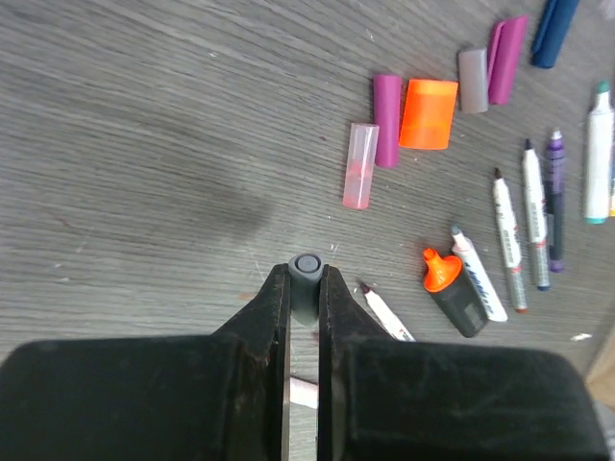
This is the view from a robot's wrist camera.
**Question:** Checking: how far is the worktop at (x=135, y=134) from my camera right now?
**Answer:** Looks like 13.4cm.

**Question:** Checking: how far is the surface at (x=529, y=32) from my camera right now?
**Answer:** Looks like 19.9cm.

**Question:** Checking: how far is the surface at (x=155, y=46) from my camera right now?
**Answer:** Looks like 12.7cm.

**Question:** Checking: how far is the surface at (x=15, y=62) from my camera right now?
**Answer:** Looks like 11.3cm.

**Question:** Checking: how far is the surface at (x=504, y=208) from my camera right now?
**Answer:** Looks like 23.3cm.

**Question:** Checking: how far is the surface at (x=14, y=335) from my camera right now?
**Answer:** Looks like 14.1cm.

